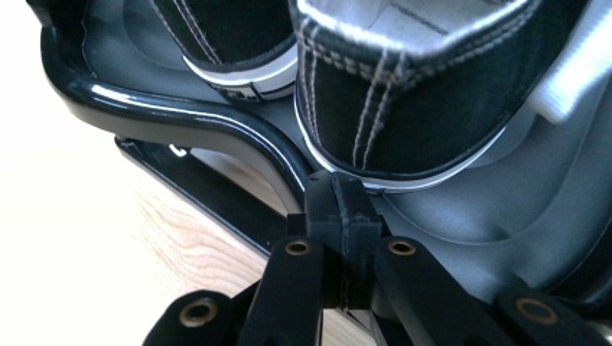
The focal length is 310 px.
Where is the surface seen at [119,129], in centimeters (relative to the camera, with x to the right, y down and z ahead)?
(-8.8, -2.1, 14.7)

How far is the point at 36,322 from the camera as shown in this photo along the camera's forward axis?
187 millimetres

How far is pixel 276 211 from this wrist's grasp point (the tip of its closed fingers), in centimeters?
11.9

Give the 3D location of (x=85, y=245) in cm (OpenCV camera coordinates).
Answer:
(-14.9, 5.0, 21.1)

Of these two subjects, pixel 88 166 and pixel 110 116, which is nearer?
pixel 110 116

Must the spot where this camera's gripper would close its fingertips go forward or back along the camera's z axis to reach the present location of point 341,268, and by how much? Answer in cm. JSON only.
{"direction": "back", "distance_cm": 3.3}

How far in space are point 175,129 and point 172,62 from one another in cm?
5.0

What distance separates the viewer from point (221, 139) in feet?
0.457

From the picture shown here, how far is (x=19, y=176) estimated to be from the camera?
0.230m

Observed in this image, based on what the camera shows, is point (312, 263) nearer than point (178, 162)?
Yes

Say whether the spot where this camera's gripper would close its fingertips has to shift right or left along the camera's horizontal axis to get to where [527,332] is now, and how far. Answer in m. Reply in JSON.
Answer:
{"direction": "right", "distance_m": 0.027}

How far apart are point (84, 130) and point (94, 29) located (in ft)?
0.380

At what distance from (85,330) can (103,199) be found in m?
0.087

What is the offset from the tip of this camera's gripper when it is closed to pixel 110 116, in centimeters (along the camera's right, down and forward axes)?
(-9.7, -3.2, 2.8)

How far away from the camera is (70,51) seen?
158 millimetres

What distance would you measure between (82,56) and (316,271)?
17.4 cm

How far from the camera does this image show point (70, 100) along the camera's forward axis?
0.144m

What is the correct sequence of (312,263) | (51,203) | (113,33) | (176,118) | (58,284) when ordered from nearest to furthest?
(312,263) < (176,118) < (113,33) < (58,284) < (51,203)

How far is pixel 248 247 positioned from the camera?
21.7cm

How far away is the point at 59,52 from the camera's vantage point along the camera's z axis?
15.4 cm

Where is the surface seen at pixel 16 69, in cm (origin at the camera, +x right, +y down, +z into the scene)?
(-25.8, -9.2, 27.9)

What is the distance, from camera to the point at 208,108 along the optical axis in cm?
13.8

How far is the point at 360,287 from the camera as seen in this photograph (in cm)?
8.1

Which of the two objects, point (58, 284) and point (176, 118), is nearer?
point (176, 118)

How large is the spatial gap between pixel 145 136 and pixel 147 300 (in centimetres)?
11.3

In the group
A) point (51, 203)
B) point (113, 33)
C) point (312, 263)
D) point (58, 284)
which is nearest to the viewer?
point (312, 263)
